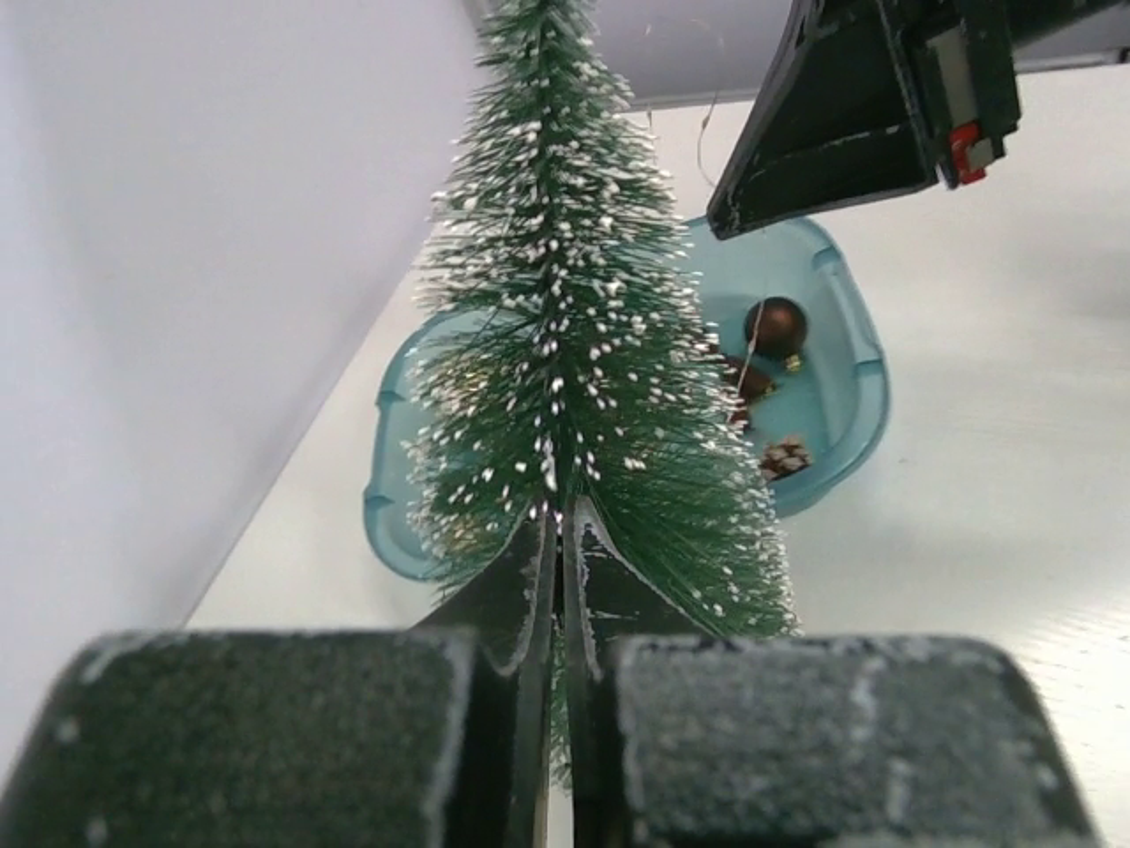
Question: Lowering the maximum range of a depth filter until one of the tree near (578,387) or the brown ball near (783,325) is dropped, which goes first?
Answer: The brown ball

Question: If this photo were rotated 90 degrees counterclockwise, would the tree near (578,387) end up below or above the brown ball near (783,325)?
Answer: Below

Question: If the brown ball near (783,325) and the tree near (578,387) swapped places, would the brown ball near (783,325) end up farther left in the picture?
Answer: Yes

